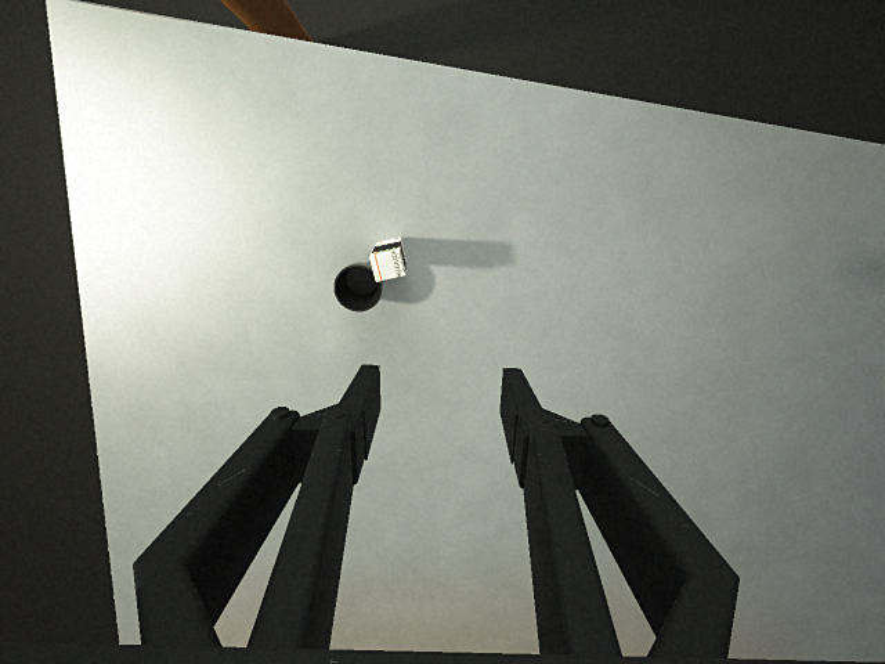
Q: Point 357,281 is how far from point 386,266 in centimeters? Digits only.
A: 11.7
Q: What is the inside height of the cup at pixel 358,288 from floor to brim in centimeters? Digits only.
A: 4.6
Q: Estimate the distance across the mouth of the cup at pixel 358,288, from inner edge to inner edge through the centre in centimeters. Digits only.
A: 4.7
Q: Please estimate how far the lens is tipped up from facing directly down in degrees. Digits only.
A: 19
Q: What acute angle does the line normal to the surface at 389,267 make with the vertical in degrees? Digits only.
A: 0
